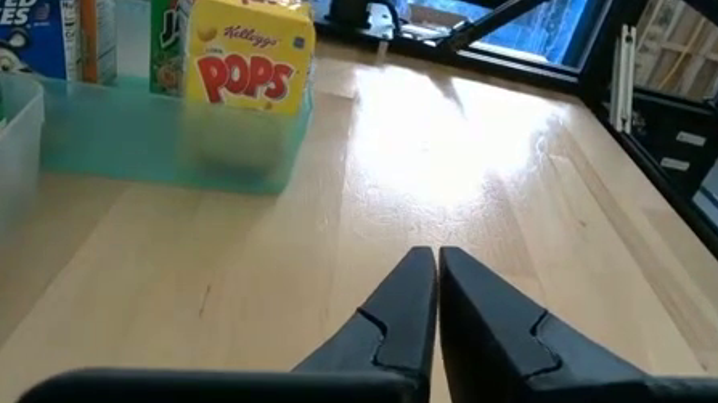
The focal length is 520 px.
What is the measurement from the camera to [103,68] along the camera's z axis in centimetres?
43.0

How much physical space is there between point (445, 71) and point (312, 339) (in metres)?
0.51

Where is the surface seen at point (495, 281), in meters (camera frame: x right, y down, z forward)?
(0.023, 0.013, 0.086)

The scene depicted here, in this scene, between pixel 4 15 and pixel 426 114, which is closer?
pixel 4 15

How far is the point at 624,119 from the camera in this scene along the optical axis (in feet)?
2.15

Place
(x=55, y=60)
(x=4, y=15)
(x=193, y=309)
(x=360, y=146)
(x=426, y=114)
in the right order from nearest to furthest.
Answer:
(x=193, y=309) < (x=4, y=15) < (x=55, y=60) < (x=360, y=146) < (x=426, y=114)

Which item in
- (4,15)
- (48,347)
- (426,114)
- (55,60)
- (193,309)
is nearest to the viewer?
(48,347)

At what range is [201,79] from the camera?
1.101 ft

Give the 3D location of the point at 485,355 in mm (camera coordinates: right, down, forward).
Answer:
(17, 21, 70)

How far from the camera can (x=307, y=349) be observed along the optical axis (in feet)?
0.88

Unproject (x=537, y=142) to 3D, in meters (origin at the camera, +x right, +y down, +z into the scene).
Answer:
(0.196, -0.065, 0.559)

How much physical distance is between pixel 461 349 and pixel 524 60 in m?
0.74

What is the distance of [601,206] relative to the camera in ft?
1.53

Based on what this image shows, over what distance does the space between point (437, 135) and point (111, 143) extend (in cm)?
29.8

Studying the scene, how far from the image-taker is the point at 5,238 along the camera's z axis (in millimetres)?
285

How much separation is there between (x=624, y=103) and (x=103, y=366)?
65.7cm

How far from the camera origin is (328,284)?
309mm

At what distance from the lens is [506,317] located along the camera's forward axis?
73 mm

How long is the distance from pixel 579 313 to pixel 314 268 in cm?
17.4

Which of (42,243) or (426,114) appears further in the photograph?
(426,114)

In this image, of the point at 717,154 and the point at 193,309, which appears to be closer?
the point at 193,309

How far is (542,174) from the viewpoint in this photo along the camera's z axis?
1.623 ft

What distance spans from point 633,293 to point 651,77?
12.182 ft
